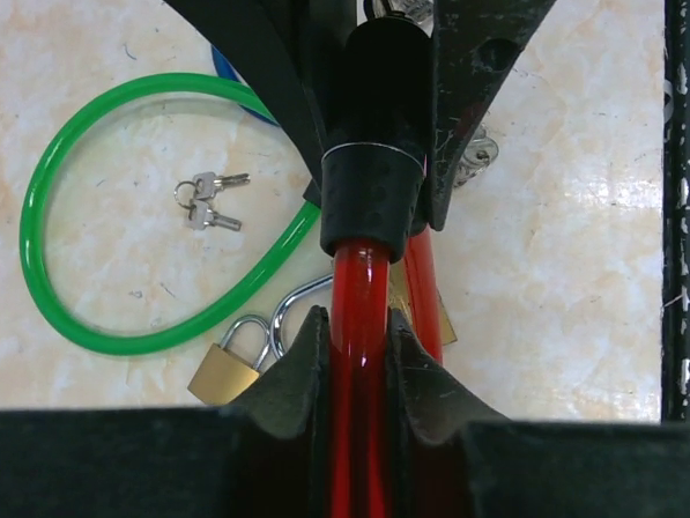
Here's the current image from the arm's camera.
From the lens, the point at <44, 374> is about 344 millimeters away.
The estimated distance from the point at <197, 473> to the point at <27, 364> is 384 millimeters.
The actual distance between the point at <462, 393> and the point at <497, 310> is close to 193 millimeters.
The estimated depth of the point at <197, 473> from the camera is 33 millimeters.
